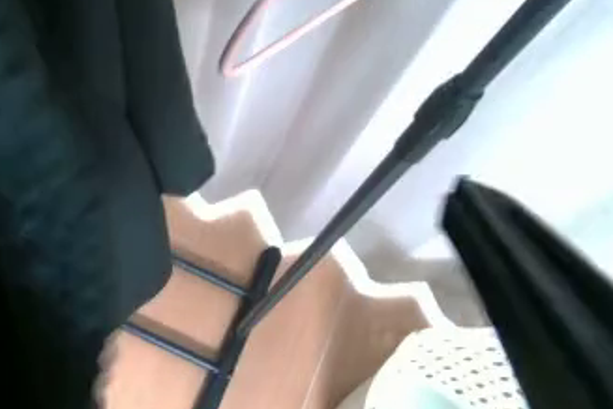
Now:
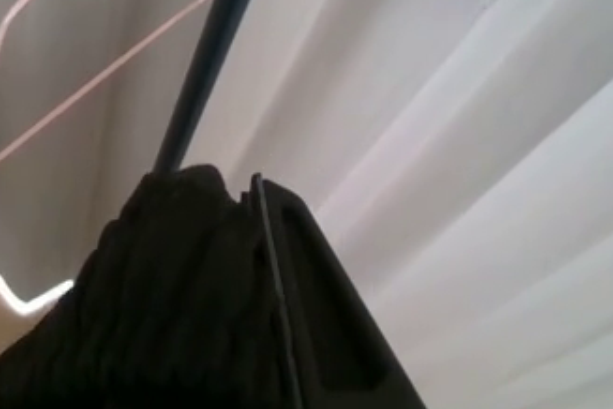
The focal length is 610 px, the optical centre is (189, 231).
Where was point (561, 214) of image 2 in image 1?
out of view
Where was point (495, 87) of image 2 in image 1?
out of view
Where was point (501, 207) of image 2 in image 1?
out of view
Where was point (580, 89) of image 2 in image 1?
out of view
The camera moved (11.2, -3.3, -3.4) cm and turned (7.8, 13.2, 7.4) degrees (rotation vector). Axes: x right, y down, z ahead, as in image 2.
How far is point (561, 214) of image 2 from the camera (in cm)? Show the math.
Match in image 1: out of view, so can't triangulate
Depth by eye ~ 79.9 cm
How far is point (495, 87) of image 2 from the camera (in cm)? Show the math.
Match in image 1: out of view, so can't triangulate
Depth by eye ~ 66.9 cm
